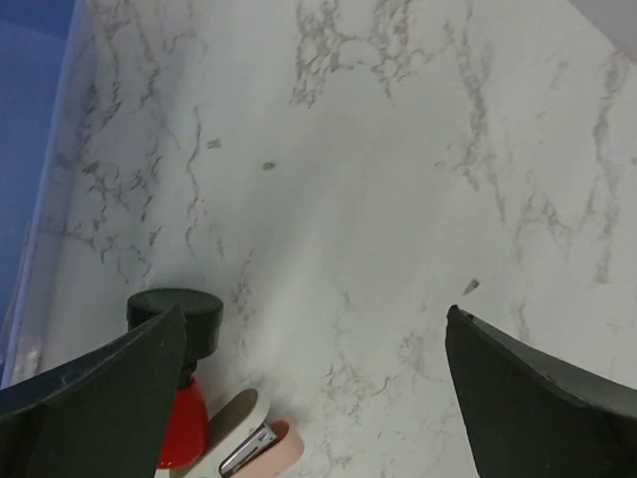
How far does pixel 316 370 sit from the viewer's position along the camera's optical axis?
0.831 ft

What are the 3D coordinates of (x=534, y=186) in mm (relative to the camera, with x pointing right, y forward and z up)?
(133, 284, 32)

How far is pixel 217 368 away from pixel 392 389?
0.343 ft

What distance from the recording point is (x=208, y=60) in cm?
21.7

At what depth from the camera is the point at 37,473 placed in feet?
0.233

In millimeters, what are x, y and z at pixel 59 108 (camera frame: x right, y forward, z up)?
(-78, 141, 40)

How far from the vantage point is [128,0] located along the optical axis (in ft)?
0.668

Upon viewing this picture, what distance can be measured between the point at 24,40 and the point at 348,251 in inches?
6.80

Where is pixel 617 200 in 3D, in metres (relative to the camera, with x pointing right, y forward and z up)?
(0.200, 0.308, 0.026)

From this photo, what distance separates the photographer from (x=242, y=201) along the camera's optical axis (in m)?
0.229

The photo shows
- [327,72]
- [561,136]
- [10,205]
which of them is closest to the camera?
[10,205]

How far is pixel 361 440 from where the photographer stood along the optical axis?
268mm

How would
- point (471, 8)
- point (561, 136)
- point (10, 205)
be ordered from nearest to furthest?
point (10, 205) → point (471, 8) → point (561, 136)

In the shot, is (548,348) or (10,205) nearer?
(10,205)

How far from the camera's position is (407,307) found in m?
0.266

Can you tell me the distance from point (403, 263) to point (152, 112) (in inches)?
5.94

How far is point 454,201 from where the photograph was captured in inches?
10.53

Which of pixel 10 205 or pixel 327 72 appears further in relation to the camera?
pixel 327 72

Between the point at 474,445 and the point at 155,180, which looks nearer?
the point at 474,445

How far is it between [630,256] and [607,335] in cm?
5.8

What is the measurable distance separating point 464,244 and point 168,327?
19.2 cm

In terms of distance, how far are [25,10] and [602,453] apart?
0.681 feet

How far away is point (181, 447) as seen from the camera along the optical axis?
8.00 inches
